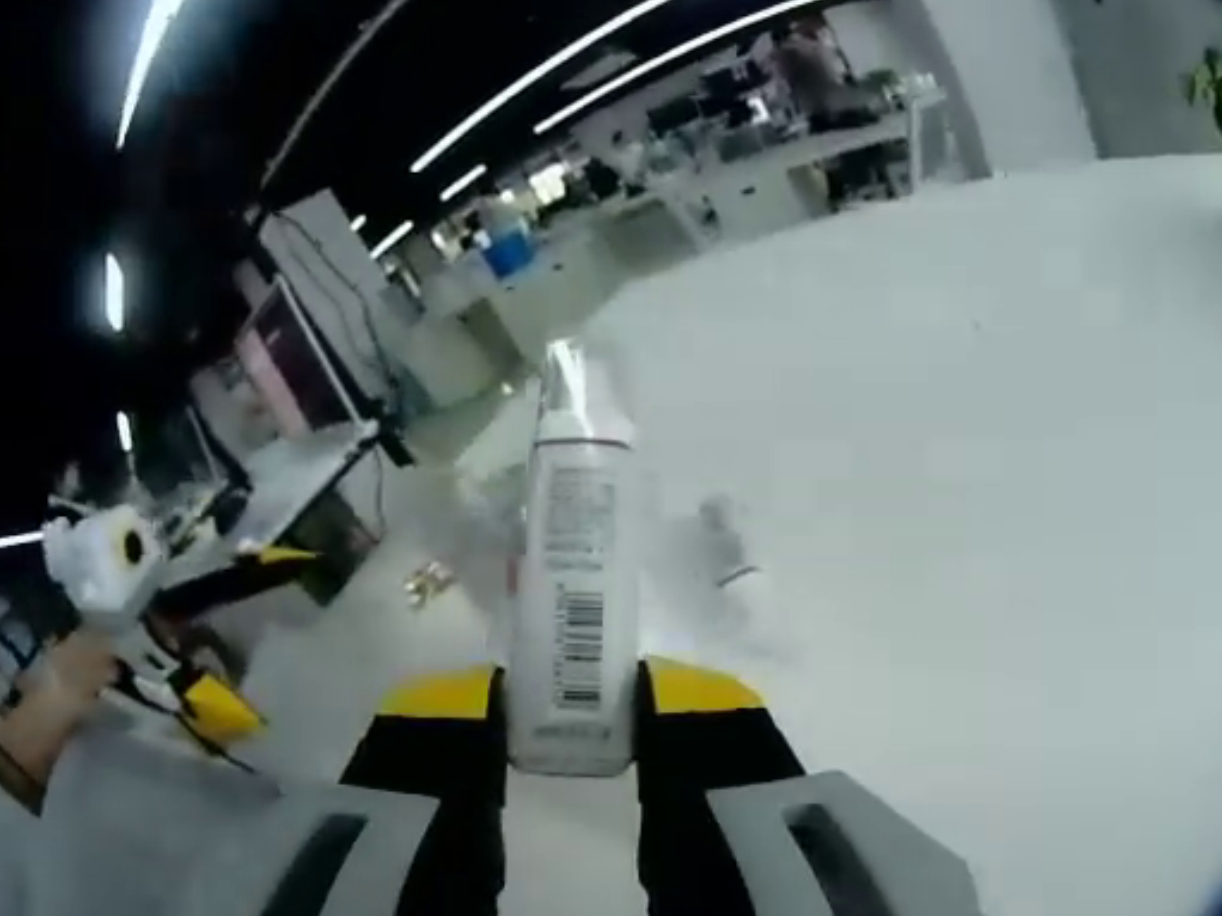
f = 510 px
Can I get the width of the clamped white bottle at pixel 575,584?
about 27 millimetres

